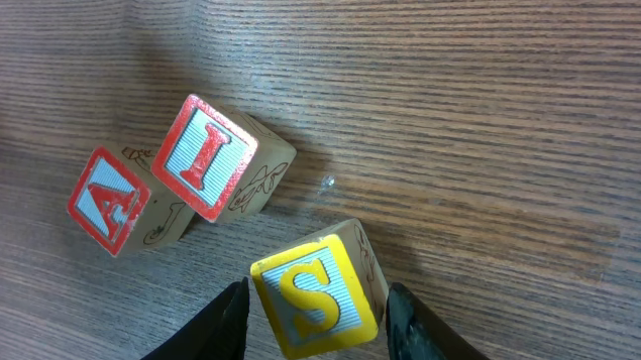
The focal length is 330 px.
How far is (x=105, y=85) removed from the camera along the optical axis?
14.9 centimetres

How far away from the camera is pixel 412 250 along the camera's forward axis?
0.362ft

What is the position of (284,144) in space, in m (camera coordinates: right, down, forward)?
(-0.012, -0.012, 0.113)

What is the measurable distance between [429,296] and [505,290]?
23 mm

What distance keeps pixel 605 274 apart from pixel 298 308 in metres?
0.09

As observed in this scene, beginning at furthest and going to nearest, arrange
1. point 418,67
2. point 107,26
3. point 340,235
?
point 107,26
point 418,67
point 340,235

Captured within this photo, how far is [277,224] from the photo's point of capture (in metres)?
0.12

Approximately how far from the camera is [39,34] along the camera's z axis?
16.1cm

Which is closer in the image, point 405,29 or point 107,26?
point 405,29

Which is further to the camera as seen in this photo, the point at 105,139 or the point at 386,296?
the point at 105,139

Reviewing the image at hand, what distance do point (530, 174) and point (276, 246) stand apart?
89mm

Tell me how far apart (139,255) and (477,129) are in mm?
146

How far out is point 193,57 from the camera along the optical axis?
0.14m

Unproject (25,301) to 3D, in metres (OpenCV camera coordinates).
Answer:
(-0.153, 0.063, 0.168)

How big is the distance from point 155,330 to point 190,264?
0.04 metres

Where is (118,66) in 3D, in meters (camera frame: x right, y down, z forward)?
(-0.092, -0.052, 0.147)

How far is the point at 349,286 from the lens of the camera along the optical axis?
0.09m

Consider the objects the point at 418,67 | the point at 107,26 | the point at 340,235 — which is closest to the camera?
the point at 340,235

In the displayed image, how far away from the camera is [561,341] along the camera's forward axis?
0.10 m

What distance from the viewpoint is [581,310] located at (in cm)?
9.6

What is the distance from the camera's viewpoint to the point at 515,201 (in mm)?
101

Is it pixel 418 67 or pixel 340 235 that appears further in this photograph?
pixel 418 67

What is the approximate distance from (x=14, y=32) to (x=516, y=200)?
24.3 cm
